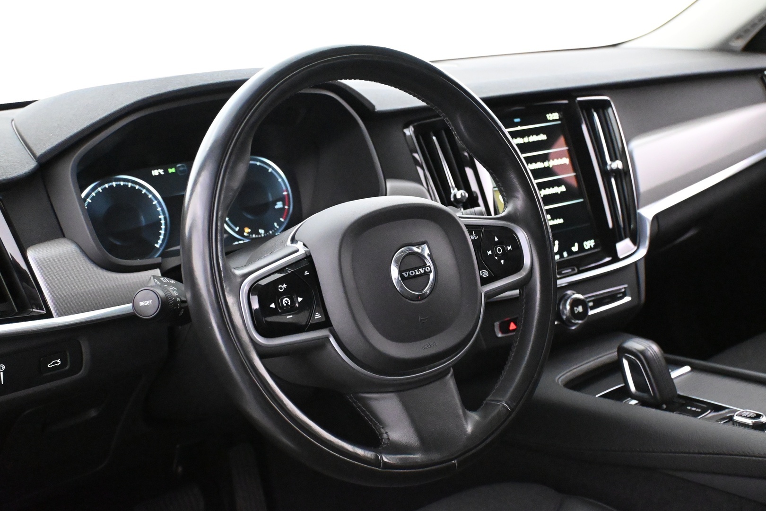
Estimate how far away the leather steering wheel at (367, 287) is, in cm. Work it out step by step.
Opposite edges: (367, 47), (367, 483)
Physical size: about 37.4 cm
Size in the image = 483 - 47 = 436 px
Focal length: about 870 px
Depth = focal length * physical size / size in the image = 870 * 37.4 / 436 = 74.6 cm
